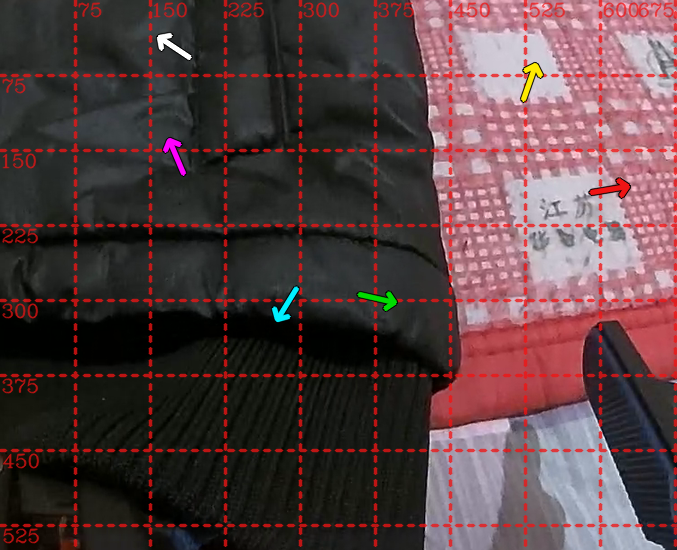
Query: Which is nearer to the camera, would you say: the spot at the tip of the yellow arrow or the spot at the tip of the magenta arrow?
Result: the spot at the tip of the magenta arrow
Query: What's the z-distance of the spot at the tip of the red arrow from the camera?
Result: 17.0 cm
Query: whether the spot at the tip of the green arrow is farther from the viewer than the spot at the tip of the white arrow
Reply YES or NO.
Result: NO
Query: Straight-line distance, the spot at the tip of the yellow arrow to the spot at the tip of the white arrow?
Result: 14.5 cm
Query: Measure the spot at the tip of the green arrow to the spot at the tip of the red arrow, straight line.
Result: 10.3 cm
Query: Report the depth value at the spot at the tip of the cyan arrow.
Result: 12.5 cm
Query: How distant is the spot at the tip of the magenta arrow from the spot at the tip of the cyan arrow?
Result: 6.7 cm
